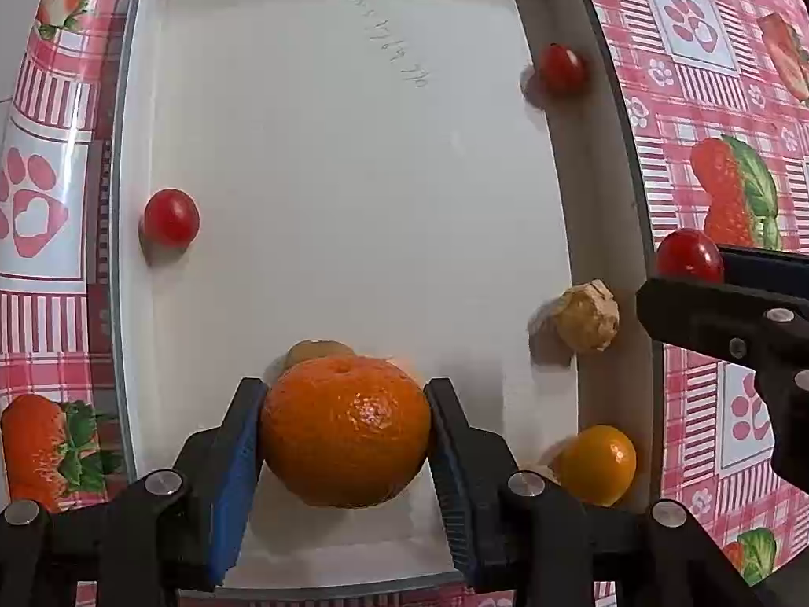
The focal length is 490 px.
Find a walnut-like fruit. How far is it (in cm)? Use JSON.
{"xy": [583, 316], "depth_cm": 18.0}
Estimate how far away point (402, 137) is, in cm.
20.6
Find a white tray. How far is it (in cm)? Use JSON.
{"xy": [341, 169], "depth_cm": 20.3}
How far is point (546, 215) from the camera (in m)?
0.206
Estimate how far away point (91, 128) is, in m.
0.196
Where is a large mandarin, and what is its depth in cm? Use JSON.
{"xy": [345, 428], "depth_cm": 9.7}
